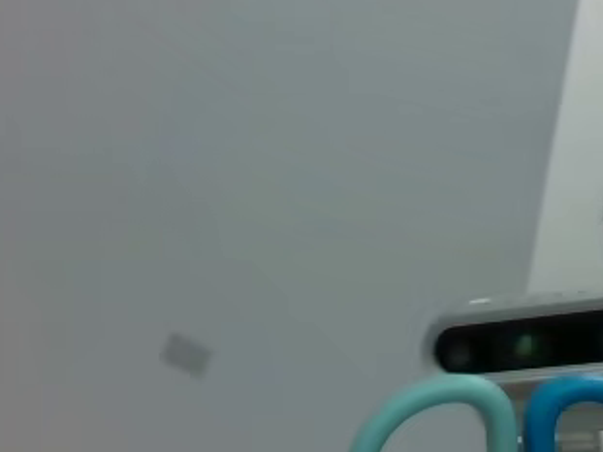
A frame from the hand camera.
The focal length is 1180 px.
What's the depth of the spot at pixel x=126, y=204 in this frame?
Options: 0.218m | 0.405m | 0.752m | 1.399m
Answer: 0.752m
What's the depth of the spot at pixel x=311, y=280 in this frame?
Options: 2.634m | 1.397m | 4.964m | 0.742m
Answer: 0.742m
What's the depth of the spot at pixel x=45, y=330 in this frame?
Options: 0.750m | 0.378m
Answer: 0.750m
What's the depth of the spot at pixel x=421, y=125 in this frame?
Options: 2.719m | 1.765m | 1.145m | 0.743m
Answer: 0.743m
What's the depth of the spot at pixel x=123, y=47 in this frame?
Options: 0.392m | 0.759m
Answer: 0.759m
